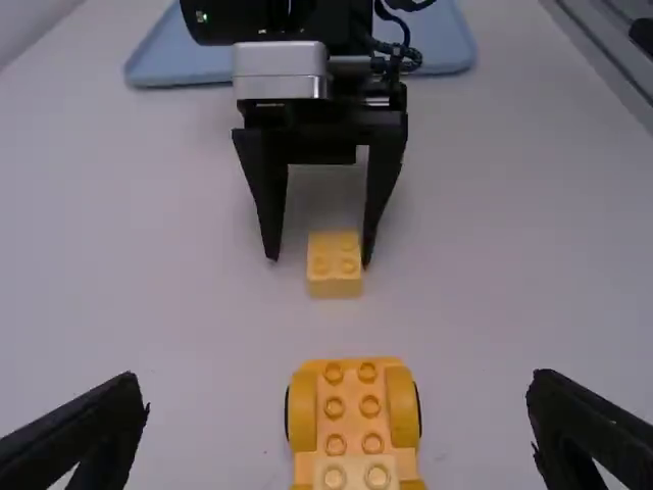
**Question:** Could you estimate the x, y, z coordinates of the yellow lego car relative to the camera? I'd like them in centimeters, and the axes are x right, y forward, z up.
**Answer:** (0.8, 17.7, -7.1)

